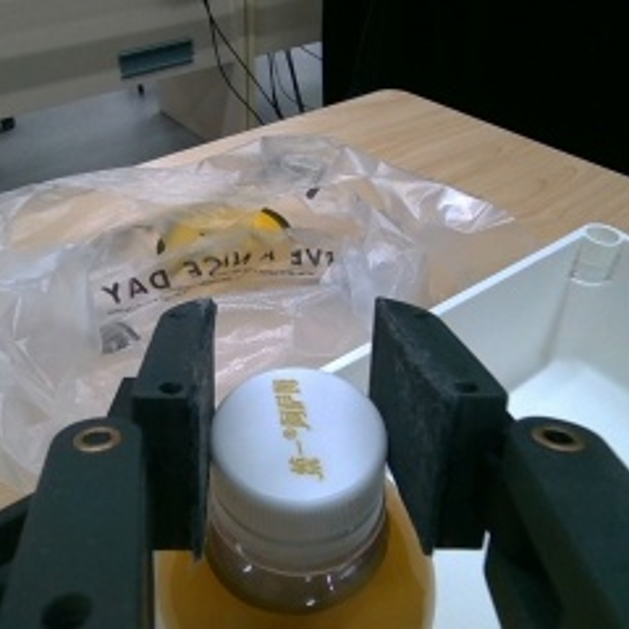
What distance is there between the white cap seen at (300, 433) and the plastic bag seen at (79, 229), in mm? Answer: About 298 millimetres apart.
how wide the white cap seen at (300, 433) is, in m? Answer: roughly 0.025 metres
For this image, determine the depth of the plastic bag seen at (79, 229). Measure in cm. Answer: The plastic bag seen at (79, 229) sits about 35.6 centimetres away.
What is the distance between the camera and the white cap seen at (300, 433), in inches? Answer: Roughly 3.4 inches.
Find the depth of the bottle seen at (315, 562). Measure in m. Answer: 0.083 metres from the camera.
